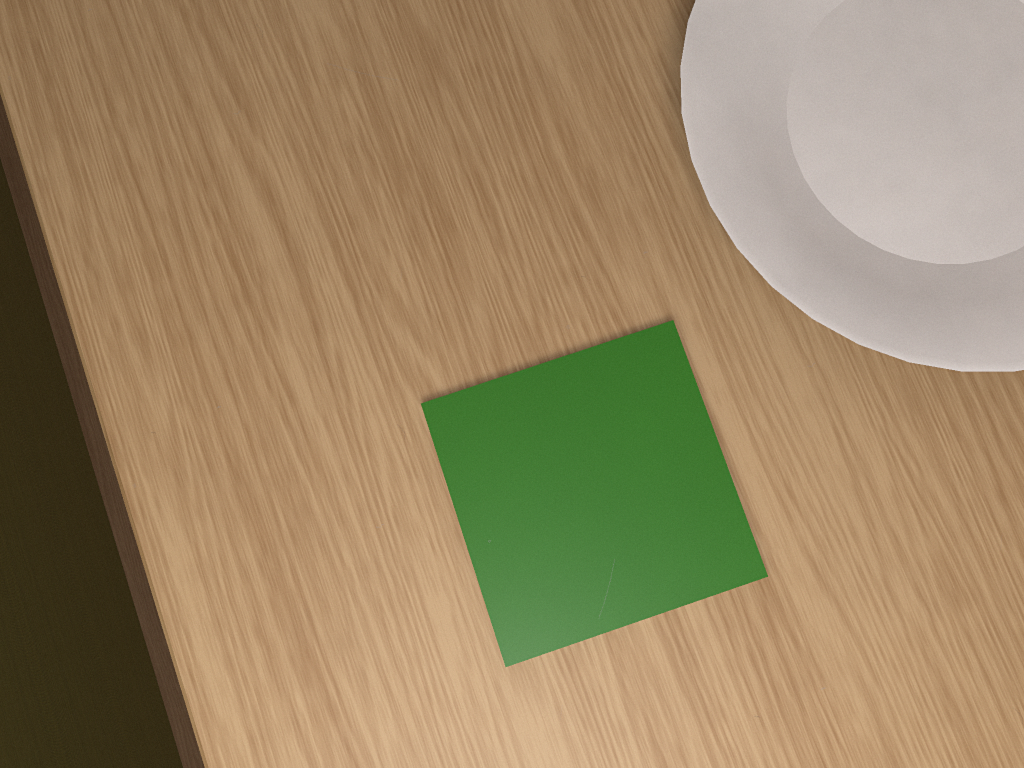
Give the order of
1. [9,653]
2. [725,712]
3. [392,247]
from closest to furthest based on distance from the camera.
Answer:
[725,712] < [392,247] < [9,653]

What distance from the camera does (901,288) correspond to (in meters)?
0.323

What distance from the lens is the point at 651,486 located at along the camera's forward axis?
0.319 meters

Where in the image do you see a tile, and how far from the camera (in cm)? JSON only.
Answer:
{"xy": [592, 492], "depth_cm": 31.9}

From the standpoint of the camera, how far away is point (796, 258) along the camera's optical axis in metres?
0.317

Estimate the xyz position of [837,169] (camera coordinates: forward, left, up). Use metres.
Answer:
(0.335, -0.118, 0.078)

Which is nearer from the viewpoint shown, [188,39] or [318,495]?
[318,495]

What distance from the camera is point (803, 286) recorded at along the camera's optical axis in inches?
12.25

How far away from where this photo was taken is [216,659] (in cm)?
31.4

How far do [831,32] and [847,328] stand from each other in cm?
11.9

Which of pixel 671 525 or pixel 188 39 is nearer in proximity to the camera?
pixel 671 525

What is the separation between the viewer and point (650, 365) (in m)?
0.326

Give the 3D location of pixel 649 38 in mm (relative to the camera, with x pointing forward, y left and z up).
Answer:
(348, -52, 130)

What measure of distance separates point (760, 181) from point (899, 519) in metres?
0.127

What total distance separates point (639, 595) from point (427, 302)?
4.98 inches

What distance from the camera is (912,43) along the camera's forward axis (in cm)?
34.3

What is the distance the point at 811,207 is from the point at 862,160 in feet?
0.090

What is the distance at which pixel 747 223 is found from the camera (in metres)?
0.315
